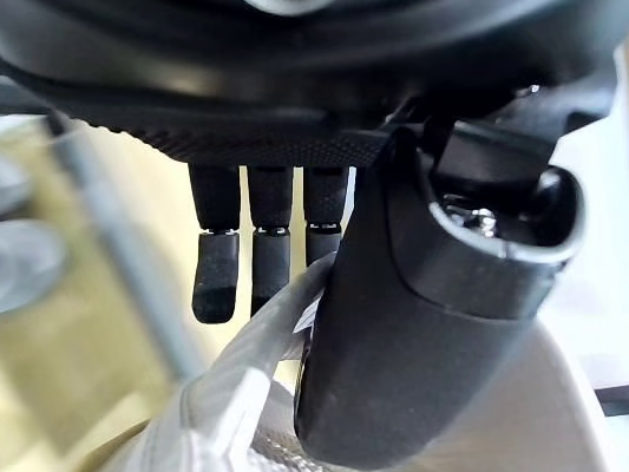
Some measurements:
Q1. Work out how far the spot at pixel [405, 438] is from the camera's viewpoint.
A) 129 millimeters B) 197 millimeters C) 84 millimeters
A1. C

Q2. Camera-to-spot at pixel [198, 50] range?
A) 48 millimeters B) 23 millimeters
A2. A

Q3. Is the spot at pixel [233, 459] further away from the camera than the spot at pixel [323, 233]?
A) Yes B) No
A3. B

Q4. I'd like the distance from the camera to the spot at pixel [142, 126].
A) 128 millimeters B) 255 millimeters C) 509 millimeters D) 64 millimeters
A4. D

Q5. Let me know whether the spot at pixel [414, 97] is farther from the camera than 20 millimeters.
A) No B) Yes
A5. B

